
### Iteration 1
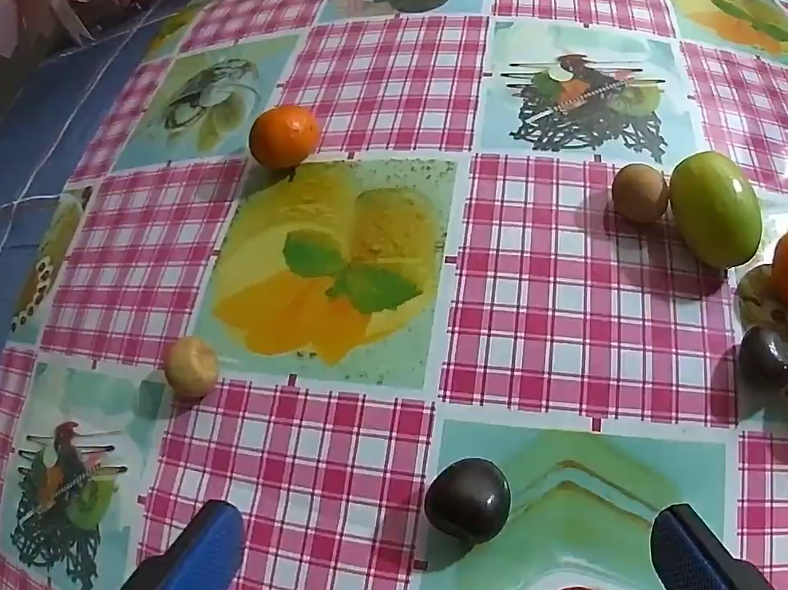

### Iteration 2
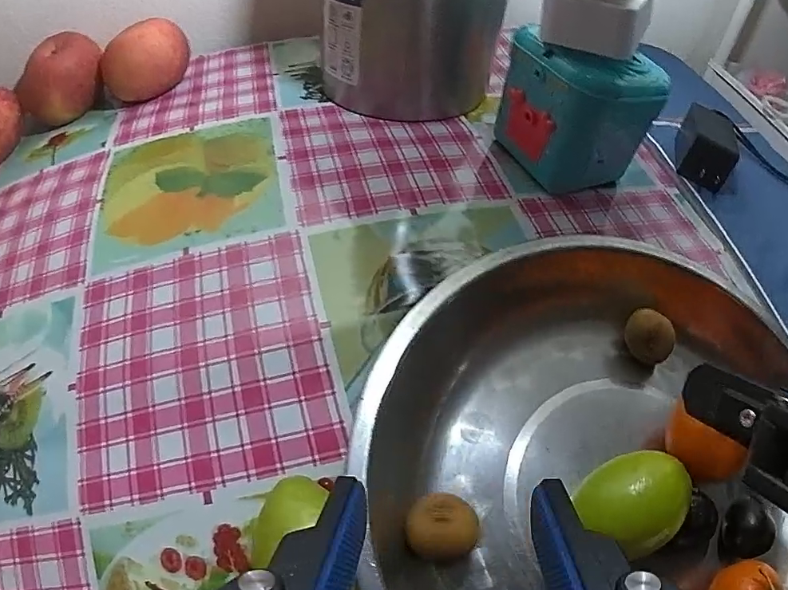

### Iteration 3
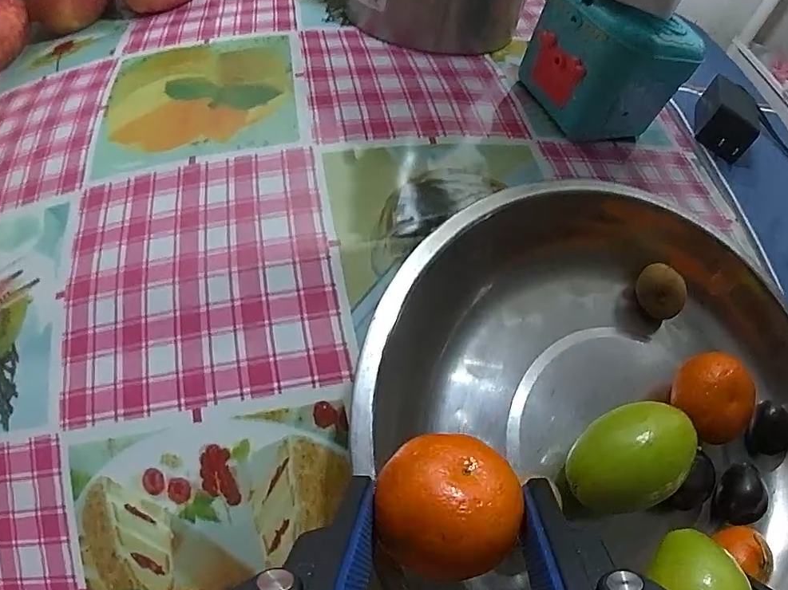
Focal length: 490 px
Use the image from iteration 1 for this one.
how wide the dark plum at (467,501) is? 28 mm
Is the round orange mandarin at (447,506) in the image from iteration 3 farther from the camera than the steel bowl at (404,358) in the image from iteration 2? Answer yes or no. no
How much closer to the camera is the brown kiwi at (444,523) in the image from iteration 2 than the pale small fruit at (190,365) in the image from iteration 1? 26 mm
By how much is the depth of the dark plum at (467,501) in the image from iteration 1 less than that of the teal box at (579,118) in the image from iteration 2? 76 mm
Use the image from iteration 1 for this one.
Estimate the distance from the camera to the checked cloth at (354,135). 237 mm
